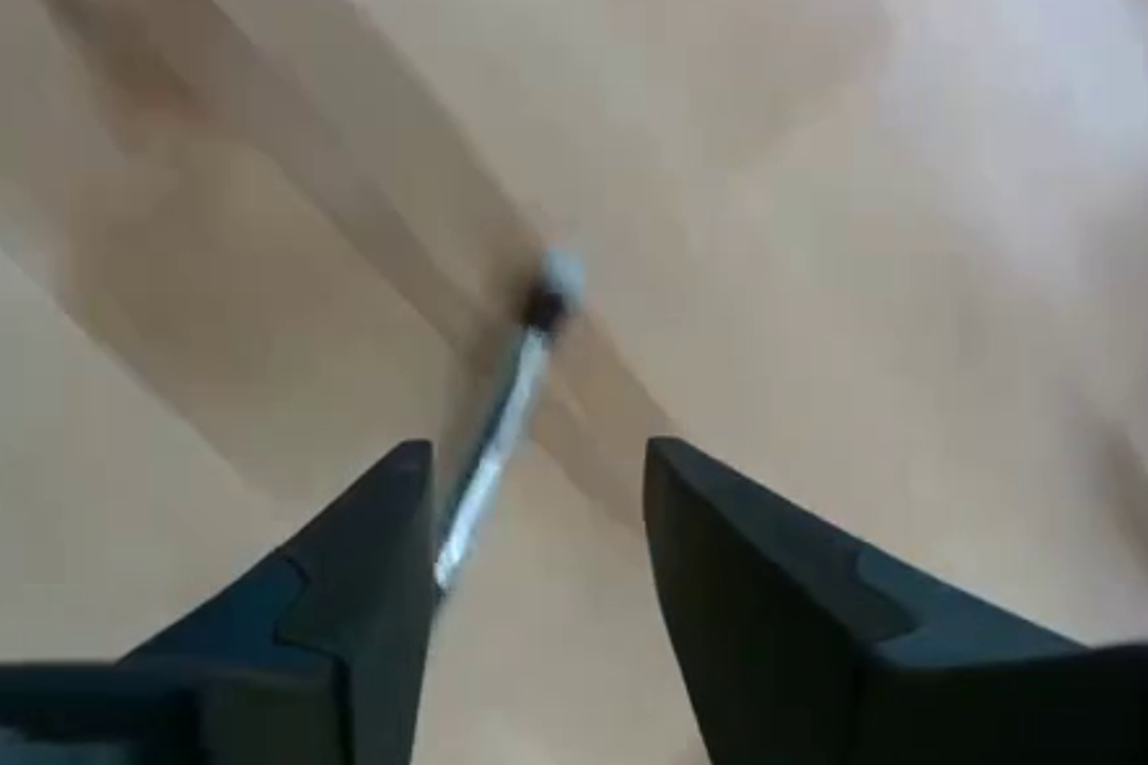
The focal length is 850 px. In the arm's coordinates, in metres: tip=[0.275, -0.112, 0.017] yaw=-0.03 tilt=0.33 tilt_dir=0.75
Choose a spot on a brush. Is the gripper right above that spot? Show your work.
Brush: at (501, 408)
Spot straight below the gripper: (492, 424)
Gap right in the image ≈ 0.002 m
Gap up in the image ≈ 0.002 m
Image right, in the arm's axes = (cos(yaw), sin(yaw)) = (cos(-0.03), sin(-0.03)) = (1.000, -0.030)
Image up, in the arm's axes = (-sin(yaw), cos(yaw)) = (0.030, 1.000)
Move = gap right * image right + gap up * image up = 0.002 * (1.000, -0.030) + 0.002 * (0.030, 1.000) = (0.002, 0.002) m
Target = tip + move = (0.275, -0.112) + (0.002, 0.002) = (0.277, -0.110) m
Length of the move = sqrt(0.002^2 + 0.002^2) = 0.003 m
Lined up (within 0.02 m)? 0.003 < 0.02, so yes
